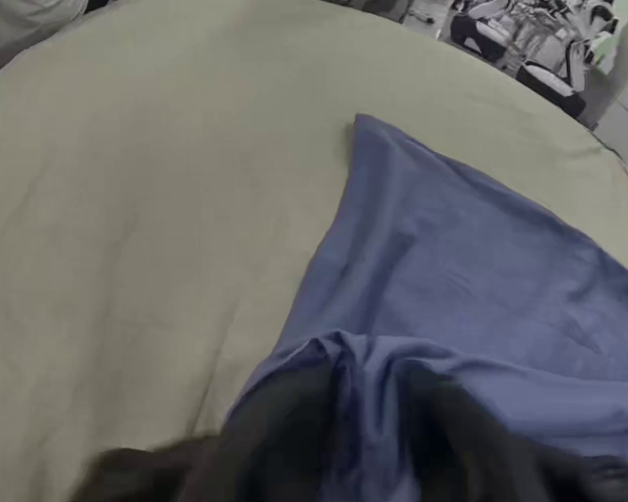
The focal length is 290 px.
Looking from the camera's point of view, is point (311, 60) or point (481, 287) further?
point (311, 60)

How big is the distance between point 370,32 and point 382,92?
287 mm

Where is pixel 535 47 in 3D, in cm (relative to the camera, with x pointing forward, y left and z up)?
(199.2, -234.1, 229.3)

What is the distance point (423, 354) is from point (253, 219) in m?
0.129

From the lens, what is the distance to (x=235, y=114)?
0.244 metres

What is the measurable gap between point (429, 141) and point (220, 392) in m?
0.286

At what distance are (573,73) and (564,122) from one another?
2.350 metres

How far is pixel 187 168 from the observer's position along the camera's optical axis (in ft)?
0.660

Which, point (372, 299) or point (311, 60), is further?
point (311, 60)

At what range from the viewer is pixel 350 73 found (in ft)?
1.074

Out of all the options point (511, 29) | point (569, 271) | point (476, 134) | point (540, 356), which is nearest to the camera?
point (540, 356)

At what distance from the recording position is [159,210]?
178 mm

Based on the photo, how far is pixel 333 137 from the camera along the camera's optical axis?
24.5cm

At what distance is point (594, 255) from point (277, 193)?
1.055 ft

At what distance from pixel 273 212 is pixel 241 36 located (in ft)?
1.170

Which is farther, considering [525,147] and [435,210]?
[525,147]

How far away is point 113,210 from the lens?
0.566 ft

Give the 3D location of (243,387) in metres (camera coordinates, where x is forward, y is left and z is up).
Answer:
(0.131, 0.036, -0.066)

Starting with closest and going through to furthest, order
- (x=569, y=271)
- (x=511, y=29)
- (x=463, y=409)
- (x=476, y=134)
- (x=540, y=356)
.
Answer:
(x=463, y=409) < (x=540, y=356) < (x=569, y=271) < (x=476, y=134) < (x=511, y=29)

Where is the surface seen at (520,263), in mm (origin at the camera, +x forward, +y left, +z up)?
(193, -166, -12)

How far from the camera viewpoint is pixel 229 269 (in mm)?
165

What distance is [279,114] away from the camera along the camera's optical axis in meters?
0.252

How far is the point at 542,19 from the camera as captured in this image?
1.601 meters
